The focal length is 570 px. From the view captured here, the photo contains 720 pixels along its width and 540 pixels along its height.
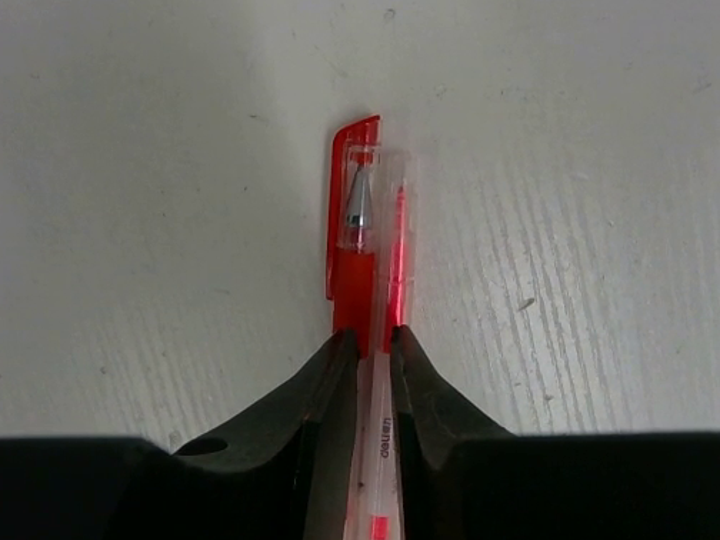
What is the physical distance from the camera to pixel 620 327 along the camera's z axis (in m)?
0.163

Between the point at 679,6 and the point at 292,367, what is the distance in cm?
15.0

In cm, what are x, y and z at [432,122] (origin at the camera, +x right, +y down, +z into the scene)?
(2.0, -4.1, 15.5)

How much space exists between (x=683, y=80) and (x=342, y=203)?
103 mm

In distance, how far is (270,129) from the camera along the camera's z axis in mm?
155

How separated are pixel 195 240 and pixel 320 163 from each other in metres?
0.041

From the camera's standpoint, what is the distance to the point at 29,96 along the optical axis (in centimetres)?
15.3

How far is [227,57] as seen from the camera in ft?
0.499

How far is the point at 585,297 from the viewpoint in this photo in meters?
0.162

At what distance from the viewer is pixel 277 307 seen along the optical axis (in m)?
0.161

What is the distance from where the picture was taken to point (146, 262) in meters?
0.159

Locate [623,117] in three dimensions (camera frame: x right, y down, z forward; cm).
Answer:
(7.5, -4.3, 15.5)

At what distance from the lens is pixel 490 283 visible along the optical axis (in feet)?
0.529
